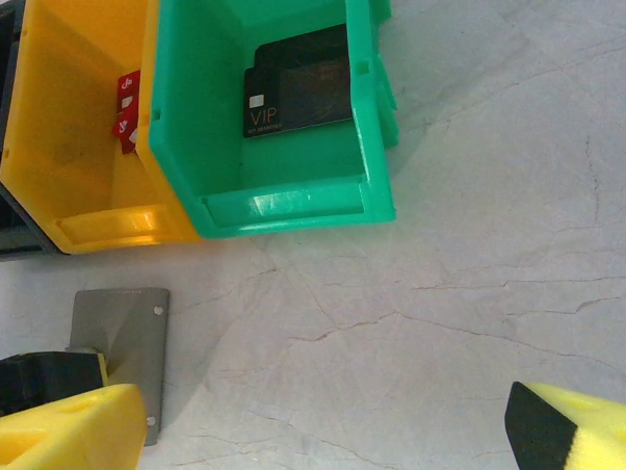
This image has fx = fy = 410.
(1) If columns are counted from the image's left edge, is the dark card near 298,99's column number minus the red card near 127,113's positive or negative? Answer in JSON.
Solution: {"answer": "positive"}
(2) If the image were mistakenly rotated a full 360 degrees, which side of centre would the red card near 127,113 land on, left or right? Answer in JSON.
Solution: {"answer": "left"}
